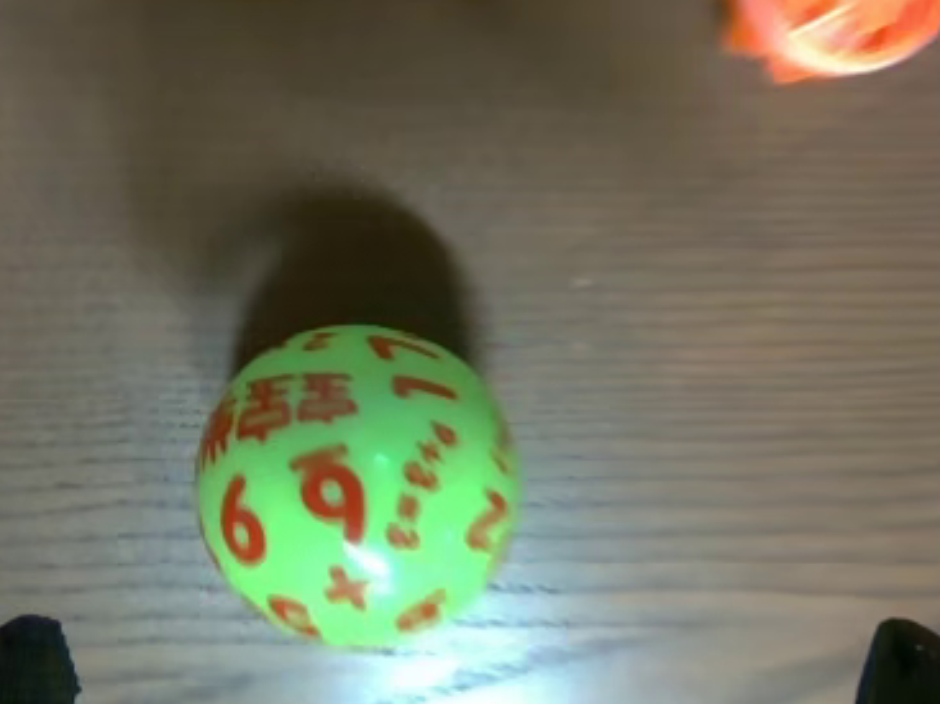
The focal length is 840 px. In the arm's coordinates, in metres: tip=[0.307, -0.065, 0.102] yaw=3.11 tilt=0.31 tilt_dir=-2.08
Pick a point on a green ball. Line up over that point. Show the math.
Green ball: at (357, 462)
Spot straight below the gripper: (404, 511)
Offset right in the picture ≈ -0.008 m
Offset up in the picture ≈ 0.009 m
Picture right, in the arm's axes = (cos(yaw), sin(yaw)) = (cos(3.11), sin(3.11)) = (-1.000, 0.032)
Picture up, in the arm's axes = (-sin(yaw), cos(yaw)) = (-0.032, -1.000)
Move = offset right * picture right + offset up * picture up = -0.008 * (-1.000, 0.032) + 0.009 * (-0.032, -1.000) = (0.008, -0.009) m
Target = tip + move = (0.307, -0.065) + (0.008, -0.009) = (0.315, -0.074) m
Length of the move = sqrt(0.008^2 + (-0.009)^2) = 0.012 m
Lined up before moving (within 0.02 m)? 0.012 < 0.02, so yes
